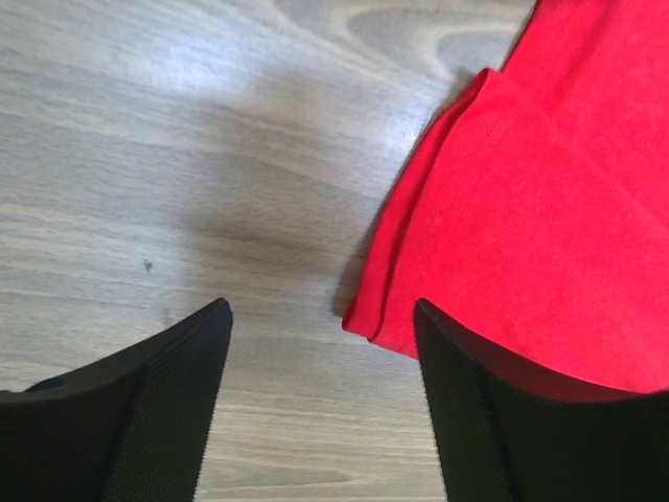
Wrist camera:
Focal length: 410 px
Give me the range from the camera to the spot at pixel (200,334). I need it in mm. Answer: Around 115 mm.
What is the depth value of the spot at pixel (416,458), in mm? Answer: Maybe 223 mm.
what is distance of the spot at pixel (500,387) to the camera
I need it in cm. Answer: Depth: 7.1 cm.
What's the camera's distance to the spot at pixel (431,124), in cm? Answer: That's 16.7 cm.
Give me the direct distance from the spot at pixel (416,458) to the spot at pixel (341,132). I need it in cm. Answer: Around 17.7 cm, point to point.
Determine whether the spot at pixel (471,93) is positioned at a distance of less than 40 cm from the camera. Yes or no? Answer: Yes
